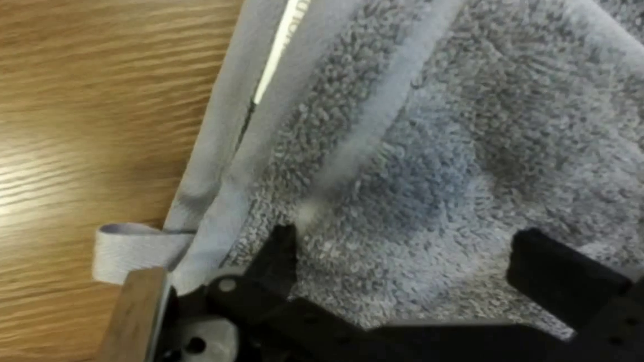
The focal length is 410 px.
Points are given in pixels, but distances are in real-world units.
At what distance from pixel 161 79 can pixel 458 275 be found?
0.457ft

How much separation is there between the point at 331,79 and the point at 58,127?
0.11 m

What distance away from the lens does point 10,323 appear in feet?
0.63

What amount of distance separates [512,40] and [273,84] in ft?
0.28

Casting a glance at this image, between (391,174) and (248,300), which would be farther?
(391,174)

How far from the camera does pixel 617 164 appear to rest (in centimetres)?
15.4

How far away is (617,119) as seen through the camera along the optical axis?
0.15 meters

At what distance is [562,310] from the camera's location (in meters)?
0.13

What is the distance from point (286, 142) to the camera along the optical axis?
15.1 centimetres

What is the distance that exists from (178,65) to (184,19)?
1.6 centimetres

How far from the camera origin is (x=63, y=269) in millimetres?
181

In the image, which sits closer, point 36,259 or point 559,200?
point 559,200

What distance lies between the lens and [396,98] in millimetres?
147

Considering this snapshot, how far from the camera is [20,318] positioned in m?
0.19

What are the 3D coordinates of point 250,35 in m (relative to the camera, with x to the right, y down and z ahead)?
(-0.025, -0.050, 0.143)

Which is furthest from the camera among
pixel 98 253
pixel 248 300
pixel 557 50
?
pixel 98 253

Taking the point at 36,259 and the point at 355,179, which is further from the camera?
the point at 36,259

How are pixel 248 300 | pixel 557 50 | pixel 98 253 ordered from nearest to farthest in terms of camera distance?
pixel 248 300
pixel 557 50
pixel 98 253

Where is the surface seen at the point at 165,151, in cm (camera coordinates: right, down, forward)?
(-6.1, -1.1, 16.2)

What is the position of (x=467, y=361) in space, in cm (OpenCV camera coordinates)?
(3.0, 3.7, 8.3)

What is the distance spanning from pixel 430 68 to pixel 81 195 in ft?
0.48

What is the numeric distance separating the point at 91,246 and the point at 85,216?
0.01 meters

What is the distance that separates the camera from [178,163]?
0.536ft
